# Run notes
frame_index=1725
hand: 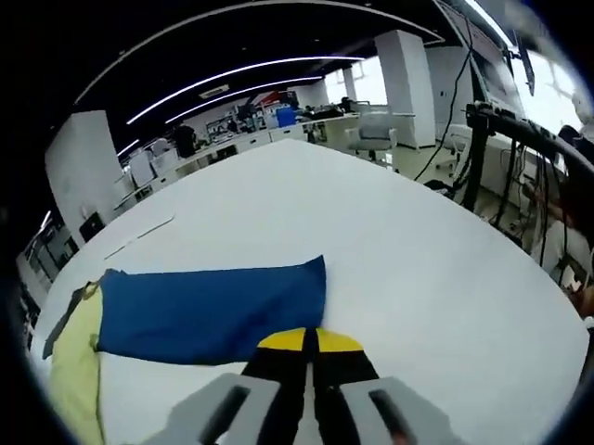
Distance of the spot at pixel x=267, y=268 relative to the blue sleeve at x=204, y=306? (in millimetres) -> 71 millimeters
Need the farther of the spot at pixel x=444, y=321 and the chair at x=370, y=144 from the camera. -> The chair at x=370, y=144
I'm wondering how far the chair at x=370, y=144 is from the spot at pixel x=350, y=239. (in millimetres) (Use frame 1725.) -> 2289 millimeters
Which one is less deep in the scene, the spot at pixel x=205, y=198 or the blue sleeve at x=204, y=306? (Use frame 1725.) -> The blue sleeve at x=204, y=306
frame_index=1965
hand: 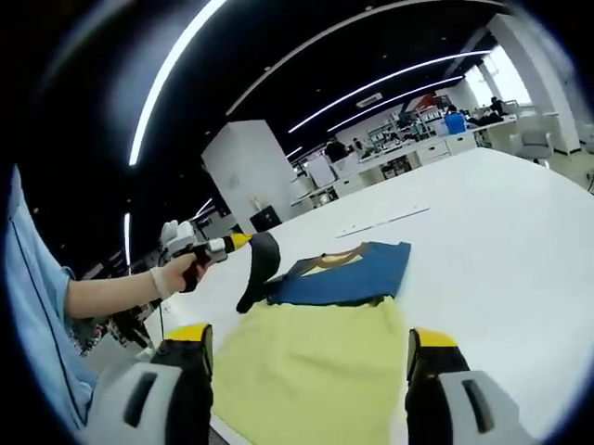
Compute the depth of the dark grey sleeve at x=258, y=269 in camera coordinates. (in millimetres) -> 387 millimeters
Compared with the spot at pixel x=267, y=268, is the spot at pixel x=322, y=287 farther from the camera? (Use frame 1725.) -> No
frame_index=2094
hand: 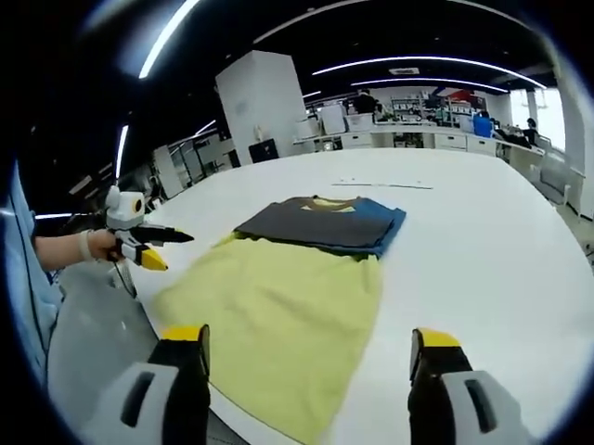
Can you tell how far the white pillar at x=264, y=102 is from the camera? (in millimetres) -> 2371 millimeters
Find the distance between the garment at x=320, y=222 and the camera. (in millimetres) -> 367 millimeters
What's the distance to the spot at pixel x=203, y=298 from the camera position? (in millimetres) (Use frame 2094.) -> 270 millimeters
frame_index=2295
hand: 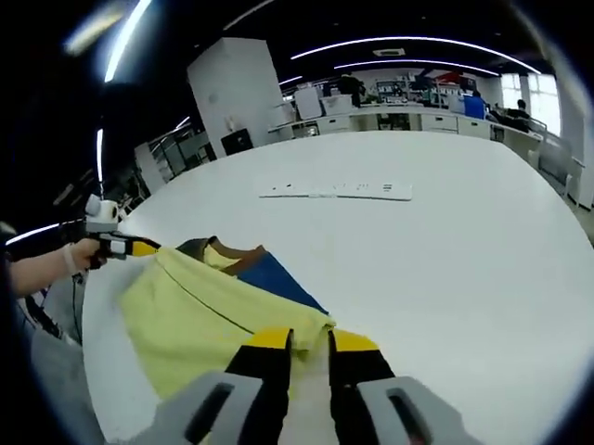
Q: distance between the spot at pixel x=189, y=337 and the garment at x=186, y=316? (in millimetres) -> 36 millimeters
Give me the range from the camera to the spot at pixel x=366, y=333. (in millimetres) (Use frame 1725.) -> 113 millimeters
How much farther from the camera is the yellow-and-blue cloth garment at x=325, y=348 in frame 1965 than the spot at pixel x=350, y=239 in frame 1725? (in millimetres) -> 38 millimeters
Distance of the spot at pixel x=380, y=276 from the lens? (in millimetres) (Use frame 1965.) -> 302 millimeters
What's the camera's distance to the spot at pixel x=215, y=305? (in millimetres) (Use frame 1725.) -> 153 millimeters
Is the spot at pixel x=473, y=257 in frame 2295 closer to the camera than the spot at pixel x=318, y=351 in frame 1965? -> Yes
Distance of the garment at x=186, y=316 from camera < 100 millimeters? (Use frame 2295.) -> No
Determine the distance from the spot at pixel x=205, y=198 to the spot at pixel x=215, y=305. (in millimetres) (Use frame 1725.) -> 337 millimeters
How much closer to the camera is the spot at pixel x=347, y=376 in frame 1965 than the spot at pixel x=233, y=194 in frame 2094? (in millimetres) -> 605 millimeters
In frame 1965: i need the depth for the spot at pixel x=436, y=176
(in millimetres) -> 611 millimeters
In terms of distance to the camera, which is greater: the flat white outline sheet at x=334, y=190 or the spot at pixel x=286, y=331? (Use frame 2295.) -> The flat white outline sheet at x=334, y=190
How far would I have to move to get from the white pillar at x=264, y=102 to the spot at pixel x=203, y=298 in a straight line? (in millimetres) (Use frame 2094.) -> 3025 millimeters
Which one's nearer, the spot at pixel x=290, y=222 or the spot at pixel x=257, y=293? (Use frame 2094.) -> The spot at pixel x=257, y=293
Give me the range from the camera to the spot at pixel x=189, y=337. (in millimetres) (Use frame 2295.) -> 154 millimeters
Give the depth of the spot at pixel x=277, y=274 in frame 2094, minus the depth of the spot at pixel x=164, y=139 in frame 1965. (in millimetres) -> -1895 millimeters
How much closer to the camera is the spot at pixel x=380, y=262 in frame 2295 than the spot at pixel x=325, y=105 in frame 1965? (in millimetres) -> 3930 millimeters
